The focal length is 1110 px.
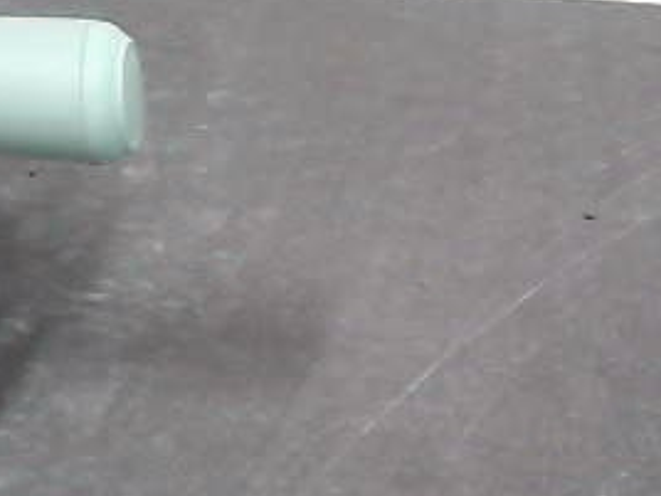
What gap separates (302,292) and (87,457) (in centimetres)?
10.5

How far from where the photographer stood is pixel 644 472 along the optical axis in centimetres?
31.3

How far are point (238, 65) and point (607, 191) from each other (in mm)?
204

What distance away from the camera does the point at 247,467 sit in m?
0.311

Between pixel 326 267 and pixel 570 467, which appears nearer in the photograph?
pixel 570 467

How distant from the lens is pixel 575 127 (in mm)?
523

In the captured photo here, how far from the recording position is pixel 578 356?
0.362m

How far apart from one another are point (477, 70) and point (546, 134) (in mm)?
82

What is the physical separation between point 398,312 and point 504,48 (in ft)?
0.891

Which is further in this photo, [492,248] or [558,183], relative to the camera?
[558,183]

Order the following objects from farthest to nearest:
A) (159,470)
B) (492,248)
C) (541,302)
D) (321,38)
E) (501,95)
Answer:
(321,38)
(501,95)
(492,248)
(541,302)
(159,470)

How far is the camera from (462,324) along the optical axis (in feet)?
1.234

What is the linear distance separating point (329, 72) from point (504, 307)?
8.68 inches

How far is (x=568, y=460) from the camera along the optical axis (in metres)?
0.317

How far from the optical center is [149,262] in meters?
0.405

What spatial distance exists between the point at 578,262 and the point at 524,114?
0.447 ft

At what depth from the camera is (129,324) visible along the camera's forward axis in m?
0.371

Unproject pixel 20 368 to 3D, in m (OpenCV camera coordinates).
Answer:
(-0.094, 0.037, 0.349)

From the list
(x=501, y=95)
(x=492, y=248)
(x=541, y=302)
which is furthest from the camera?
(x=501, y=95)

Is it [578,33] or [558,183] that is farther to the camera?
[578,33]

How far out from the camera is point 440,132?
0.511 m

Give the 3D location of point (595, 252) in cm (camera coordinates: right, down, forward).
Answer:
(10.2, 0.2, 42.1)

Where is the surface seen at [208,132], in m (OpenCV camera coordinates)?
(-0.053, -0.051, 0.501)
